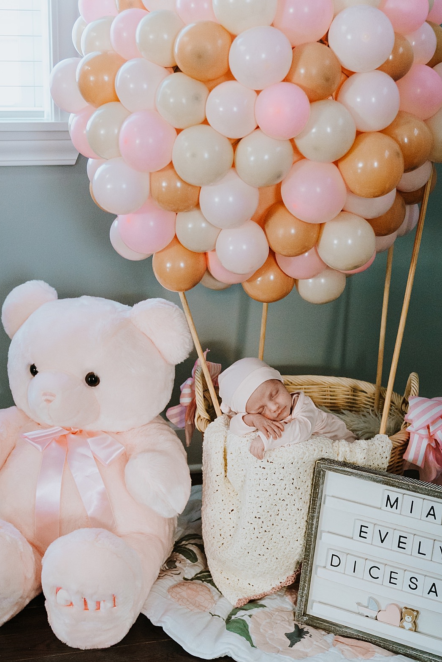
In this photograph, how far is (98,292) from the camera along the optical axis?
2.07 m

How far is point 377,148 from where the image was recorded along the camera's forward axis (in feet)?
4.21

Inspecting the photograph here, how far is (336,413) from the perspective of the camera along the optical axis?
1975 mm

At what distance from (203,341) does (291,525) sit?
2.34ft

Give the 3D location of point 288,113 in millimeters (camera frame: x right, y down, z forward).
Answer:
(106, -340, 1220)

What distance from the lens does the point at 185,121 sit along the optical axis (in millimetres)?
1267

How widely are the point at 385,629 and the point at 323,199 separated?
2.75 ft

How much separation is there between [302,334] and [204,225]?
93 cm

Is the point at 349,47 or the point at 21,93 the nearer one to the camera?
the point at 349,47

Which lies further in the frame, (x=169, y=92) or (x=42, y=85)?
(x=42, y=85)

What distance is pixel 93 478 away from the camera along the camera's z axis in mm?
1652

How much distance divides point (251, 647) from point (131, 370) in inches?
23.9

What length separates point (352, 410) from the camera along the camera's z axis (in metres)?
2.01

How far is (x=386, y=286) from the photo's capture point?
1.78 meters

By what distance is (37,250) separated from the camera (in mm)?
2013

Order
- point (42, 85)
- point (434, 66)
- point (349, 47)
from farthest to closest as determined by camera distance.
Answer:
point (42, 85)
point (434, 66)
point (349, 47)

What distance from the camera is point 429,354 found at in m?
2.38

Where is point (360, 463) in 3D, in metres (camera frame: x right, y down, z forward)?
(0.28, 0.26, 1.56)

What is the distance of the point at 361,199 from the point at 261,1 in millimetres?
368

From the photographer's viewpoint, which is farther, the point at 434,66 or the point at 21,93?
the point at 21,93

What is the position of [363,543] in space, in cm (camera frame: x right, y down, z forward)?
(28, 42, 152)

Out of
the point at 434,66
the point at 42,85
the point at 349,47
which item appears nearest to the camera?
the point at 349,47

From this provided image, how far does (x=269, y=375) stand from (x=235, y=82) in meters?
0.61
